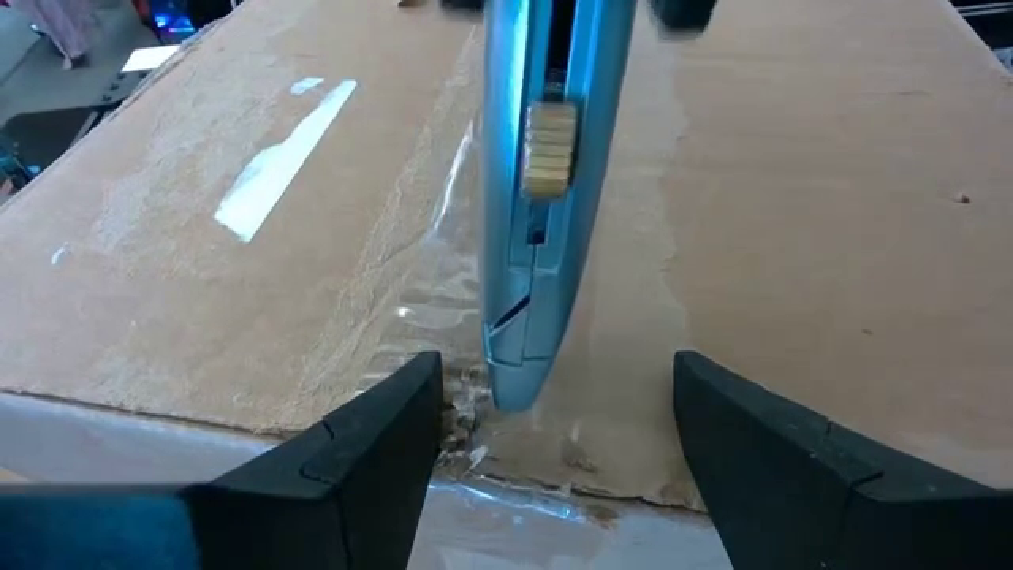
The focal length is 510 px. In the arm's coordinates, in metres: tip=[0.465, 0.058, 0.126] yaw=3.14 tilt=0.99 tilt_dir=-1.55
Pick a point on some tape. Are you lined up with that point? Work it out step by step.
Tape: at (459, 342)
Spot straight below the gripper: (557, 379)
Offset right in the picture ≈ -0.023 m
Offset up in the picture ≈ 0.014 m
Picture right, in the arm's axes = (cos(yaw), sin(yaw)) = (cos(3.14), sin(3.14)) = (-1.000, 0.002)
Picture up, in the arm's axes = (-sin(yaw), cos(yaw)) = (-0.002, -1.000)
Move = offset right × picture right + offset up × picture up = -0.023 × (-1.000, 0.002) + 0.014 × (-0.002, -1.000) = (0.023, -0.014) m
New position = tip + move = (0.465, 0.058) + (0.023, -0.014) = (0.488, 0.044) m
Distance to move = √(0.023² + (-0.014)²) = 0.027 m
Lined up (within 0.02 m)? 0.027 ≥ 0.02, so no
